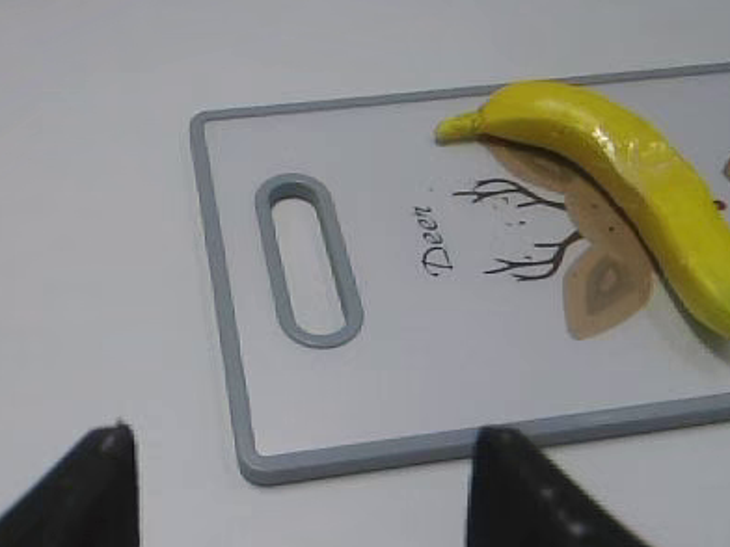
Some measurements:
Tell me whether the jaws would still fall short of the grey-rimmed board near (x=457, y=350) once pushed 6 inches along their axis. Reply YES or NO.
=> YES
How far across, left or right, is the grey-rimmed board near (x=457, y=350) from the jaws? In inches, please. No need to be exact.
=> right 3 inches
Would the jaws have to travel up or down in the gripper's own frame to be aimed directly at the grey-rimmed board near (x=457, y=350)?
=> down
